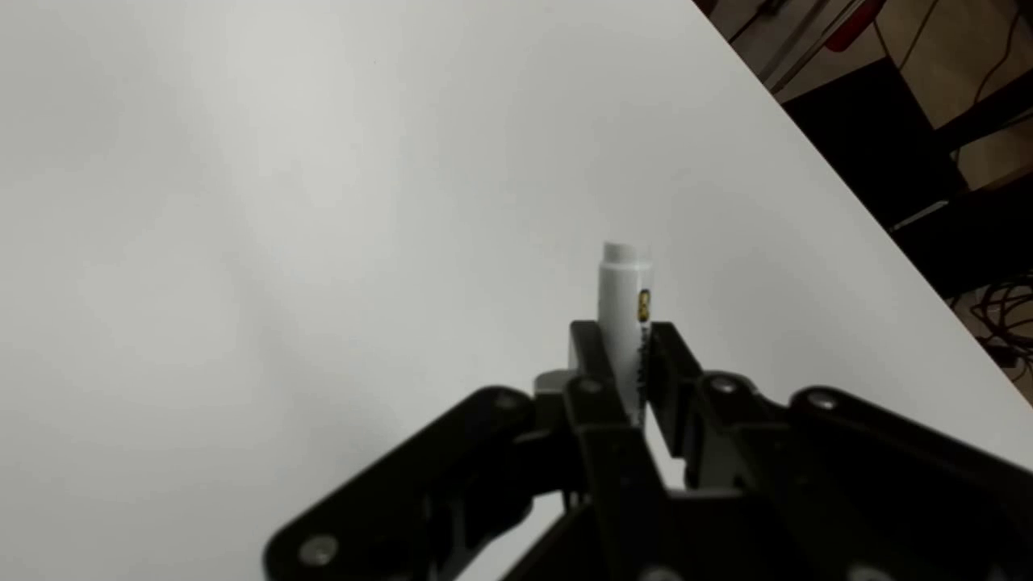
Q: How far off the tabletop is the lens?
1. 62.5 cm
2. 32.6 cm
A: 2. 32.6 cm
